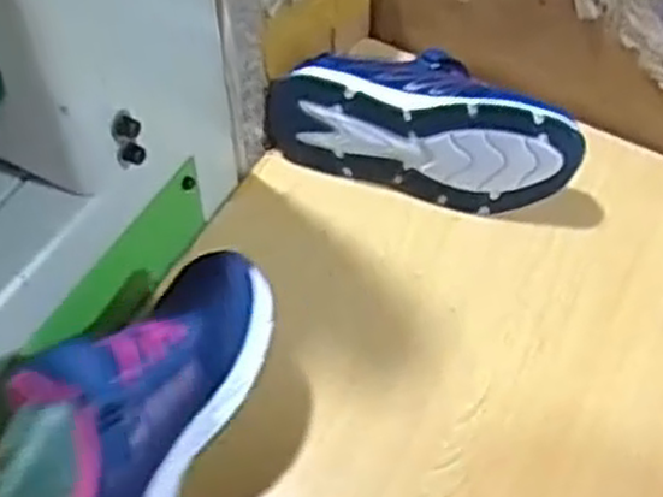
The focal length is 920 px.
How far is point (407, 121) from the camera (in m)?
0.691
